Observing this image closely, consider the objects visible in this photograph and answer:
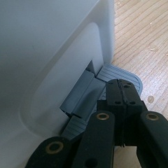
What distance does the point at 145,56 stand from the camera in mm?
138

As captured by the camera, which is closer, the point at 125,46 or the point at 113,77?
the point at 113,77

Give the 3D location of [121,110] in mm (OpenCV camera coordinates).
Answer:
(19, 14, 75)

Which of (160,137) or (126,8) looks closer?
(160,137)

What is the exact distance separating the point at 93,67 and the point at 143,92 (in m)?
0.047

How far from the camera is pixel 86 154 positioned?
50 mm

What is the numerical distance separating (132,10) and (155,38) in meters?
0.050

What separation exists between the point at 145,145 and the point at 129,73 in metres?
0.070

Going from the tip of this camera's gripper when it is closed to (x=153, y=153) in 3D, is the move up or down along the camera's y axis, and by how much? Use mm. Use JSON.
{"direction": "down", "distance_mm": 18}

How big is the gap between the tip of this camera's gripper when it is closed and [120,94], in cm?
2.9

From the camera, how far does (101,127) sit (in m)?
0.062

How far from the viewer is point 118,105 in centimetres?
7.5

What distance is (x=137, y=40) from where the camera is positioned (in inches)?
5.88

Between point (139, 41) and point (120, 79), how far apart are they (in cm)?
7.1

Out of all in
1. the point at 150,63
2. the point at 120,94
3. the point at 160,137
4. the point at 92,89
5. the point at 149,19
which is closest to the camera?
the point at 160,137

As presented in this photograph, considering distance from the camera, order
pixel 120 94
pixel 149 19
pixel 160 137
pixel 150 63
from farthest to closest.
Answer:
pixel 149 19, pixel 150 63, pixel 120 94, pixel 160 137

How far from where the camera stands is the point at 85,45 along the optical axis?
0.087 meters

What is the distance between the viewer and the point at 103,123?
65 millimetres

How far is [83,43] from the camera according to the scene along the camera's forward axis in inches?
3.31

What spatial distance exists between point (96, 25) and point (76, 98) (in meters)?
0.052

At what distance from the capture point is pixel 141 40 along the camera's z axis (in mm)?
148

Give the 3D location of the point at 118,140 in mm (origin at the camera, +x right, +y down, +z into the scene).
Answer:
(18, 30, 78)

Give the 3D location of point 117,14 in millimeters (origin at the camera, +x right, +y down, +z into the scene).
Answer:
(40, -80, 173)

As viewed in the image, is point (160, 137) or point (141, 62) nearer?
point (160, 137)

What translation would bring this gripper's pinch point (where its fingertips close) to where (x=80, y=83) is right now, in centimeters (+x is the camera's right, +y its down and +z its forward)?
(-2.6, -0.8, 0.9)

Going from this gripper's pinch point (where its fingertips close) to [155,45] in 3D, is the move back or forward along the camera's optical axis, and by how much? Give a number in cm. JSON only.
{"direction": "forward", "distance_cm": 3.1}
